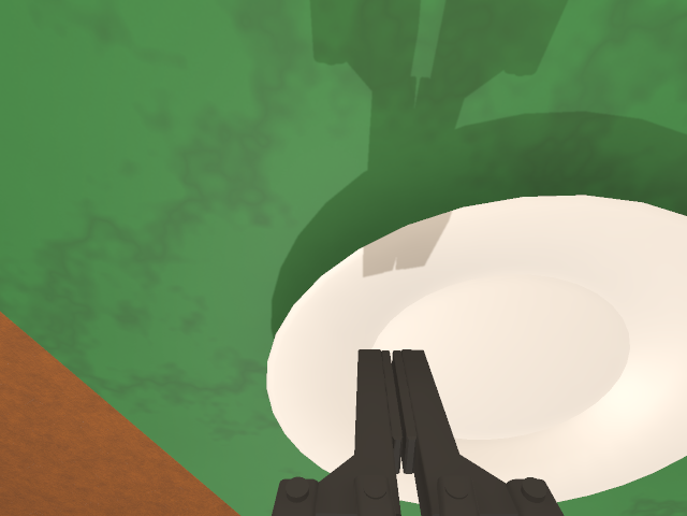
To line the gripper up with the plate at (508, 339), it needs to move 50 millimeters to the right.
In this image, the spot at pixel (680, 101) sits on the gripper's right.
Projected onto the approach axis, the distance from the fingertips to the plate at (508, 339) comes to 37 millimeters.
